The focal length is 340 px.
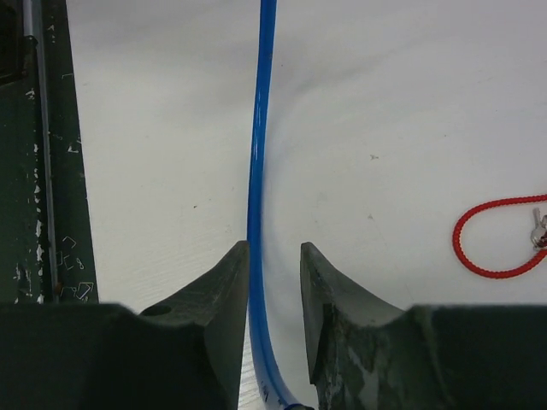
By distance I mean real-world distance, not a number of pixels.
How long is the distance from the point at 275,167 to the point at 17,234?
0.241m

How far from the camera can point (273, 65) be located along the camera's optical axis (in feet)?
1.204

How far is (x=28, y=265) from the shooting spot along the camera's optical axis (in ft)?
0.936

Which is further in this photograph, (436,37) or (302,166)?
(436,37)

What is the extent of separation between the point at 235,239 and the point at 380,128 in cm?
17.7

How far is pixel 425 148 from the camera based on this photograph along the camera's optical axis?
31.5 cm

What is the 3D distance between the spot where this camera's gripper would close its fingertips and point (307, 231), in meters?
0.140

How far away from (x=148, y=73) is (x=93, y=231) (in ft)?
0.618

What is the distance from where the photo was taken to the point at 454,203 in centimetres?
29.0

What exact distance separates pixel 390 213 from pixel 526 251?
111mm

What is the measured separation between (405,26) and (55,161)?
0.414 m

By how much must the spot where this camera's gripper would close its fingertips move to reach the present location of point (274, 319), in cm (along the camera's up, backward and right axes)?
(-6.7, -10.9, -0.1)

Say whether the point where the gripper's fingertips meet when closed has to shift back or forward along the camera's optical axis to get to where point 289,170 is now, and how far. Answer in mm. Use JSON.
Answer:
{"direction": "forward", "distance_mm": 162}

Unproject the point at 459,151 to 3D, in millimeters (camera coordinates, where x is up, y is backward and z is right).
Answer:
(54, -311, 171)

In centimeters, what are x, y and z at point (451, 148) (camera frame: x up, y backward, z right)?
(5.7, -31.3, 16.5)

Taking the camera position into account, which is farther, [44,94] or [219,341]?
[44,94]

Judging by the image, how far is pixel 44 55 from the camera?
407 millimetres

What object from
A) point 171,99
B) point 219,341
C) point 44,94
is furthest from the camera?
point 44,94

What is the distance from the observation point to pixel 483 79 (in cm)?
34.5

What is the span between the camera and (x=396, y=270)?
0.269 metres

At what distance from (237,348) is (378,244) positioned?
202mm

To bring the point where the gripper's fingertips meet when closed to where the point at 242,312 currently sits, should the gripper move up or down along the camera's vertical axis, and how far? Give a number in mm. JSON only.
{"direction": "down", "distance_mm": 18}

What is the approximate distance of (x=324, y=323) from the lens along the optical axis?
0.072 m

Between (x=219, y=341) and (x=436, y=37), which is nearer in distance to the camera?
(x=219, y=341)

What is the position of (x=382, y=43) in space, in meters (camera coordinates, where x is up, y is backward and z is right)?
(0.187, -0.373, 0.119)

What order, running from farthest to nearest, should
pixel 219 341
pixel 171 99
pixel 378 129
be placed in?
1. pixel 171 99
2. pixel 378 129
3. pixel 219 341

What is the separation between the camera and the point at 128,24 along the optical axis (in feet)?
1.339
